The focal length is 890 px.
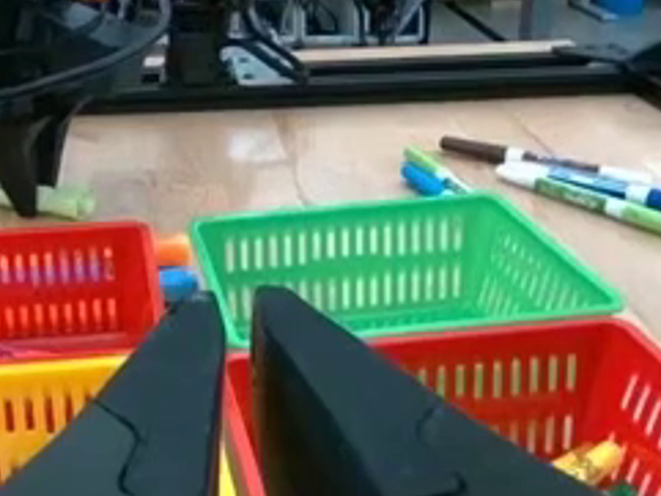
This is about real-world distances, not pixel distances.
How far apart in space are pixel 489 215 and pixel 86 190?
0.873 feet

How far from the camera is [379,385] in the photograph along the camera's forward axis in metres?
0.082

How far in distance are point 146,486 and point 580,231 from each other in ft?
1.732

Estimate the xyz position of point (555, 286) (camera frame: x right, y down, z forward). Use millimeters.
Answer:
(92, 15, 409)

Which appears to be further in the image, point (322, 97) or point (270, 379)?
point (322, 97)

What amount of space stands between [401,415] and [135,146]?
2.024 ft

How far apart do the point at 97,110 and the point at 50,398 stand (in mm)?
458

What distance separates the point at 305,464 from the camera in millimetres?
84

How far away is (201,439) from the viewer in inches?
2.72

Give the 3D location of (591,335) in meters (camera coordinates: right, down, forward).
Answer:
(0.091, 0.031, 0.354)

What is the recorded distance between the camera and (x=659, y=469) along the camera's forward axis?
333mm

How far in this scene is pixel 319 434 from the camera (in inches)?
3.12

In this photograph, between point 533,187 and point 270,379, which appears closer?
point 270,379

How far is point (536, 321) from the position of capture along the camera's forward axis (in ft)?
1.143

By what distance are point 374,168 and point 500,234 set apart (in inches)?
8.15

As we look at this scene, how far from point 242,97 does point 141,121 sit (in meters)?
0.088

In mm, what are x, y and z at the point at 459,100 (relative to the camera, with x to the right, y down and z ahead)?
(103, -124, 780)

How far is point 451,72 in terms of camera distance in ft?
2.621

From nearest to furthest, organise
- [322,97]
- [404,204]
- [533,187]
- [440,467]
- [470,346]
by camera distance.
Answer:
[440,467]
[470,346]
[404,204]
[533,187]
[322,97]

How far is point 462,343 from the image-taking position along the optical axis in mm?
338

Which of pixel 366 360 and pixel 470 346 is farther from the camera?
pixel 470 346

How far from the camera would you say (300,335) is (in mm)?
92

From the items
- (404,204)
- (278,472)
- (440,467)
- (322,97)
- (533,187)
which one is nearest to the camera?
(440,467)
